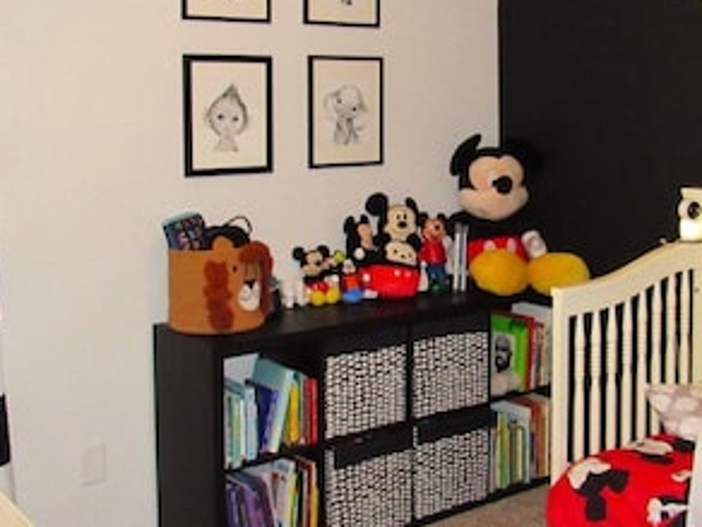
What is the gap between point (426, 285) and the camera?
3.89 meters

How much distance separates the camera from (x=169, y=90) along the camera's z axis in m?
3.50

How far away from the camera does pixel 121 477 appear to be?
3.61 m

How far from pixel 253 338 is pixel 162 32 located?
3.21 ft

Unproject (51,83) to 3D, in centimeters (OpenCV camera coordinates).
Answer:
(-85, -52, 331)

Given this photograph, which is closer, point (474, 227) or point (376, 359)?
point (376, 359)

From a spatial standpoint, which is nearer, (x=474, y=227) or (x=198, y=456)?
(x=198, y=456)

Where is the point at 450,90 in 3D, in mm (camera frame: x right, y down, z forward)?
(373, -650, 4128)

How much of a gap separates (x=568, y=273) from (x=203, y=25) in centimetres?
147

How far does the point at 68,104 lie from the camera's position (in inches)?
132

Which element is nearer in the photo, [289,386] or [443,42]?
[289,386]

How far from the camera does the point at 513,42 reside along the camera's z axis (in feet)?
13.7

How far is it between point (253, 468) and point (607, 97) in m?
1.71

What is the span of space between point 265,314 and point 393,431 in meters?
0.58

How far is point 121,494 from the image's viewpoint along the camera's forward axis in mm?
3616

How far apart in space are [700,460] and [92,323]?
184cm

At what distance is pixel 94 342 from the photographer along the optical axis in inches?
138

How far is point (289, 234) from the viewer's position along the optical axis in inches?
150

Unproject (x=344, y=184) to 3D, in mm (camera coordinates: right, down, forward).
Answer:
(-18, -280, 3925)

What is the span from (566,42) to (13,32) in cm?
186

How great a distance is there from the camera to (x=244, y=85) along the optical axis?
3635 millimetres
